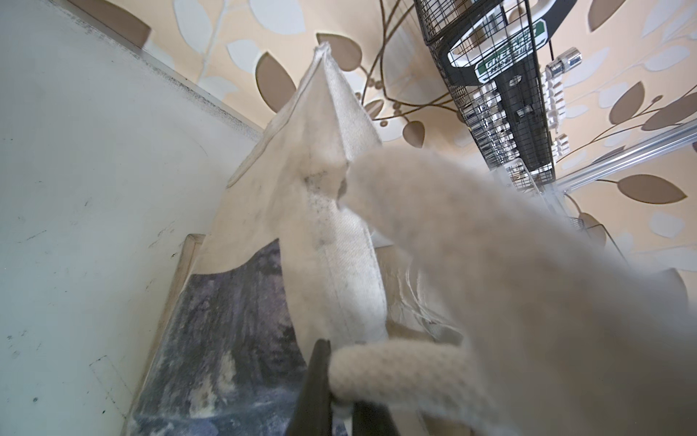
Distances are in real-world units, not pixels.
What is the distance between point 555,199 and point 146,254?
99.1 cm

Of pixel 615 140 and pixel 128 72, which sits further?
pixel 615 140

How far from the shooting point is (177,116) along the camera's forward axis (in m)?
0.381

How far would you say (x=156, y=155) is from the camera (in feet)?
1.097

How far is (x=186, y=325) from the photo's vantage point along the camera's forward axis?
16.8 centimetres

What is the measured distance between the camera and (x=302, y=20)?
1.243 ft

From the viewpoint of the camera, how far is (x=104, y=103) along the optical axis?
31.3cm

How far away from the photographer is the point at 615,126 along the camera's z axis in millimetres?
591

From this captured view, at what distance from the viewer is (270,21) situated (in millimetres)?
378

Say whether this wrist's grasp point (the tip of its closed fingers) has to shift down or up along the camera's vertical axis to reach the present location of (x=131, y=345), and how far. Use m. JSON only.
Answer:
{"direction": "down", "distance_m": 0.070}

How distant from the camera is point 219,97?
1.542 feet

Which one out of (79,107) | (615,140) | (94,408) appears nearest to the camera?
(94,408)

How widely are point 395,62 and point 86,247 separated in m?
0.496

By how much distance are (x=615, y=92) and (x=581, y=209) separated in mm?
315

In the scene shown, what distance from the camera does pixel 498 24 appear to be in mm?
257

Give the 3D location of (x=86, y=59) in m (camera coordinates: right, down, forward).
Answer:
(-0.343, -0.194, 0.317)

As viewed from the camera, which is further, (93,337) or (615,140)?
(615,140)

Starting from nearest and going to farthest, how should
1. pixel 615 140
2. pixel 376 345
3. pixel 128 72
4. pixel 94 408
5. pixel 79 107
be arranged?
pixel 376 345, pixel 94 408, pixel 79 107, pixel 128 72, pixel 615 140

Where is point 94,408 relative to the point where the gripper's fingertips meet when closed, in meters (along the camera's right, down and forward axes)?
(-0.223, 0.106, 0.119)

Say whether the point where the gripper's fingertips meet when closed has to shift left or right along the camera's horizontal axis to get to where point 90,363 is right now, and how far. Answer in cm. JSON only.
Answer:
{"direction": "left", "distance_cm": 23.5}

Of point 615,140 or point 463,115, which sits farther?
point 615,140

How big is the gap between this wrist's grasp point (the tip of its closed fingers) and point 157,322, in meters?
0.278

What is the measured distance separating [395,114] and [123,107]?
45.6 cm

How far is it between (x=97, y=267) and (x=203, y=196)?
14.2cm

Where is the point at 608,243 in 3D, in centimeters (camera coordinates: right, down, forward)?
(68.5, 6.4, 63.8)

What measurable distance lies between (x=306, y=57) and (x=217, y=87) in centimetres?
17.9

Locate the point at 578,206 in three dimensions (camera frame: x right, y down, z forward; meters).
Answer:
(0.677, -0.030, 0.711)
